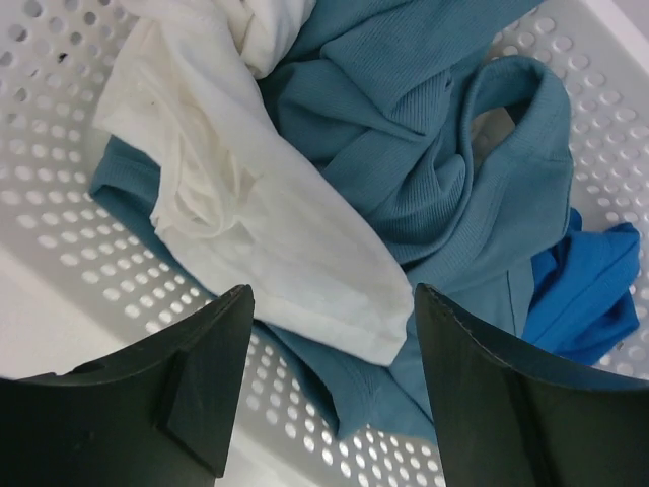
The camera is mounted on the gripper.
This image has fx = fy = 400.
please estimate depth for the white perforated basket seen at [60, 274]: The photo places the white perforated basket seen at [60, 274] at a depth of 16.1 cm.
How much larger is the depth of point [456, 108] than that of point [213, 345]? The distance from the camera to point [456, 108] exceeds that to point [213, 345] by 9.1 cm.
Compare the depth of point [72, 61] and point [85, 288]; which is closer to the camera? Of point [72, 61] and point [85, 288], the one in front from the camera's view is point [85, 288].
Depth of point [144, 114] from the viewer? The photo places point [144, 114] at a depth of 17.3 cm.
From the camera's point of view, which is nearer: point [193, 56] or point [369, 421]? For point [193, 56] versus point [369, 421], closer to the camera is point [193, 56].
